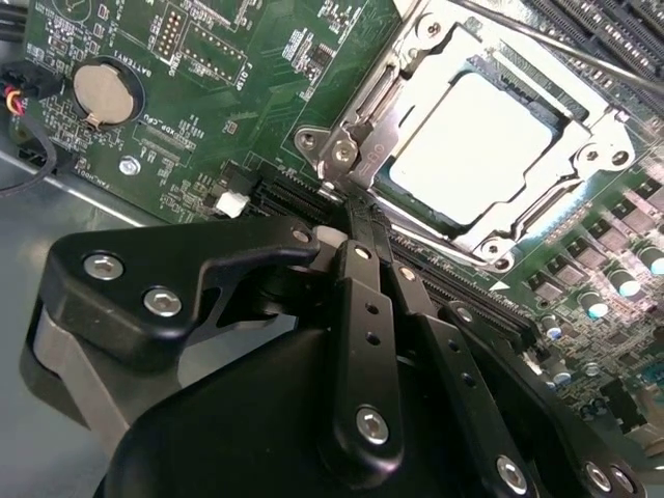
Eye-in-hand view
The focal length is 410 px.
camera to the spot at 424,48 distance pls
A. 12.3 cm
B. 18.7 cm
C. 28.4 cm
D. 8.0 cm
A
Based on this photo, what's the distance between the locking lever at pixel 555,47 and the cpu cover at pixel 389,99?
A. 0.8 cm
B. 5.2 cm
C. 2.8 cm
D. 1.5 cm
B
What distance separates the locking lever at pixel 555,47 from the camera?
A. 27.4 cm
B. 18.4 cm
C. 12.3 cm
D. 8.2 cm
C
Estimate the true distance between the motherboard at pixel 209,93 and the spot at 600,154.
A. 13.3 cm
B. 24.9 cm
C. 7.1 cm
A
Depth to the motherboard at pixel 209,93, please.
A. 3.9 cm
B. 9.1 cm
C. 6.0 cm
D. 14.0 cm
D
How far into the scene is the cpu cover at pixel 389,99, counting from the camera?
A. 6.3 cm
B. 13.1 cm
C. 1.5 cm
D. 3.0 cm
B
